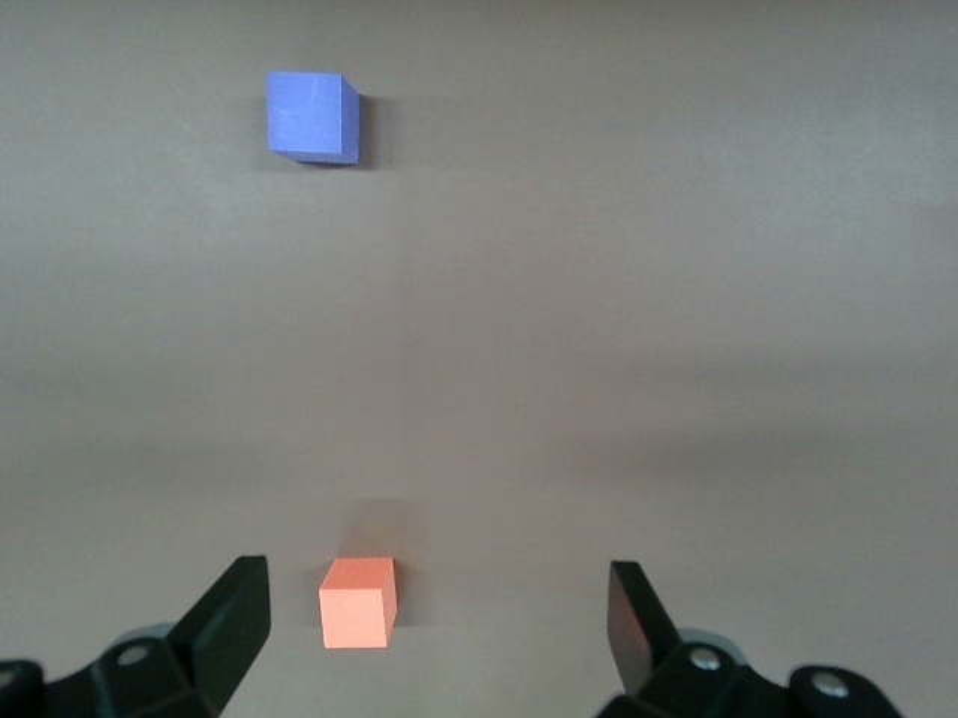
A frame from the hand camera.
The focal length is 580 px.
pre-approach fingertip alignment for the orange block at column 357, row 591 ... Left 10 cm, then down 20 cm
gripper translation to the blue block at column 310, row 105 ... Left 12 cm, then up 23 cm, then forward 32 cm
